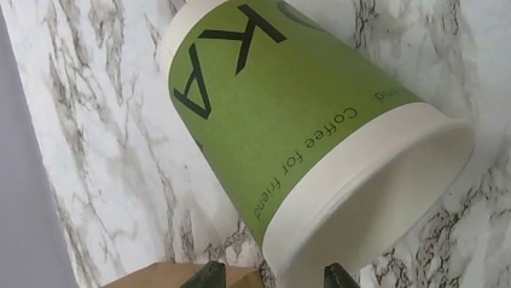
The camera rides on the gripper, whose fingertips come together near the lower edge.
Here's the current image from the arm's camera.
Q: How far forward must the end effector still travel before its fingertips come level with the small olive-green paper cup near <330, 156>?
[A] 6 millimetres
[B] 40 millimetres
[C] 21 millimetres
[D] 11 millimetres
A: C
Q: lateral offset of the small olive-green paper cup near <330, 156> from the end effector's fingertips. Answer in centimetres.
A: 1.7 centimetres to the right
